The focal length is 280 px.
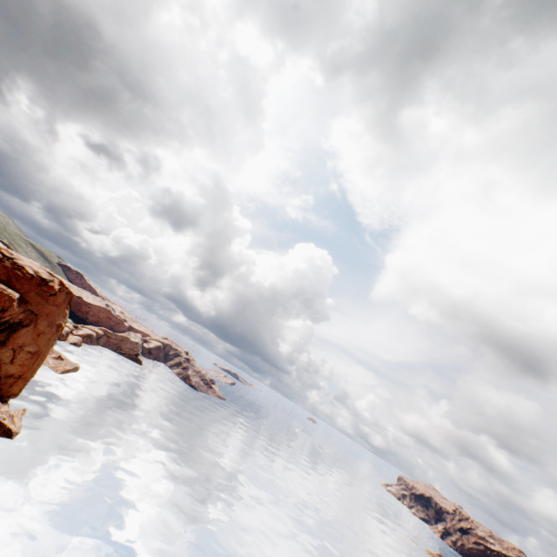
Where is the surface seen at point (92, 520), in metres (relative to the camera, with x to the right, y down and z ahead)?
(-21.73, 28.24, 32.56)

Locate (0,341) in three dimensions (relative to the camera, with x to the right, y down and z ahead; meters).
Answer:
(-41.68, 9.46, 41.75)

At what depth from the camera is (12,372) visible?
4406 cm

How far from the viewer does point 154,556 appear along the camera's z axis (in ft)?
107

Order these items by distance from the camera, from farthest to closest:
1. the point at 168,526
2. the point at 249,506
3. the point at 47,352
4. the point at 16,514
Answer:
the point at 249,506, the point at 47,352, the point at 168,526, the point at 16,514

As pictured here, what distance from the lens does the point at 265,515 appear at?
2235 inches

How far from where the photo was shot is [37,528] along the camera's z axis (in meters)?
28.0

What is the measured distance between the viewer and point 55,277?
49.6 meters

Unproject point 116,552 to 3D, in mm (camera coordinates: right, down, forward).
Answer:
(-17739, 29914, 30438)

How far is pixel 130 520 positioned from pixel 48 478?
1150cm

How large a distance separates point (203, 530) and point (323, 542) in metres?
33.6

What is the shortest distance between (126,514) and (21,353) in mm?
29459

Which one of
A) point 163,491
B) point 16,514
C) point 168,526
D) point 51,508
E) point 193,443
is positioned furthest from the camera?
point 193,443

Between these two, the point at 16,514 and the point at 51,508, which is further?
the point at 51,508

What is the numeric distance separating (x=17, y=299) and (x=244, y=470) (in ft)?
211

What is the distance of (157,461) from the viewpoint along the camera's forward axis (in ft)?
173

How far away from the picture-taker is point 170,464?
54406 millimetres

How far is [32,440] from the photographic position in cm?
3919

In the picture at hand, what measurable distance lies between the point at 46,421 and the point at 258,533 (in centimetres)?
4060

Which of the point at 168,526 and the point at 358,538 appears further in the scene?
the point at 358,538

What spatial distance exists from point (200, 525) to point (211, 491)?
11758 mm

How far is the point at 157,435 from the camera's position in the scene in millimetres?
63250

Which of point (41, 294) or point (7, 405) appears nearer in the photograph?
point (7, 405)
